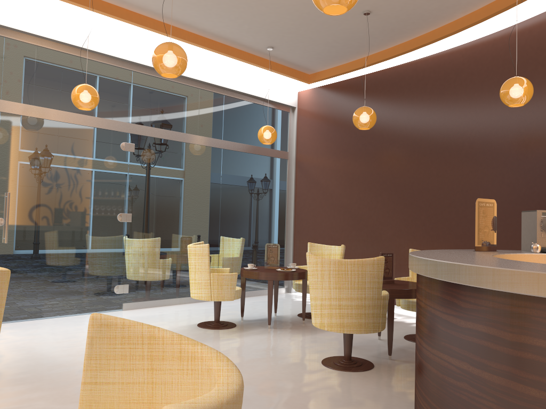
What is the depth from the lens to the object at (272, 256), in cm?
622.7
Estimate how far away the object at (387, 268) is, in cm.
497.0
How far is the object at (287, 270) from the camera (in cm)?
599.5
